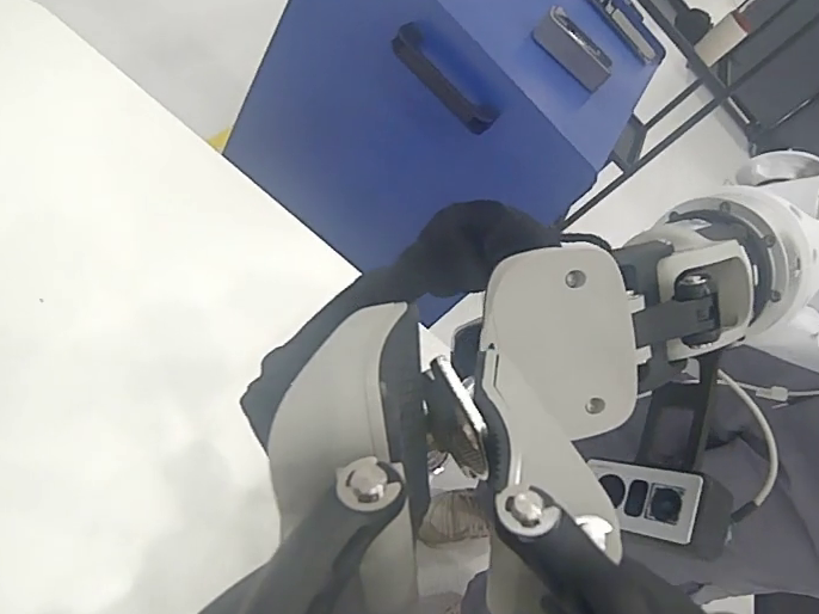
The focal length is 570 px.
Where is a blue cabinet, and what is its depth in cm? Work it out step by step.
Pixel: (445, 34)
Edges: (288, 0), (604, 165)
Apparent size = sqrt((604 - 288)^2 + (165 - 0)^2) = 356 px
Real size ≈ 41.6 cm
Depth = focal length * real size / apparent size = 570 * 41.6 / 356 = 66.6 cm
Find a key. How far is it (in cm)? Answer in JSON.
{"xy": [457, 425], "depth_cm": 11.8}
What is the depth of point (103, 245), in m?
0.453
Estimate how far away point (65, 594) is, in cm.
34.4
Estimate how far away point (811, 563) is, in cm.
57.8
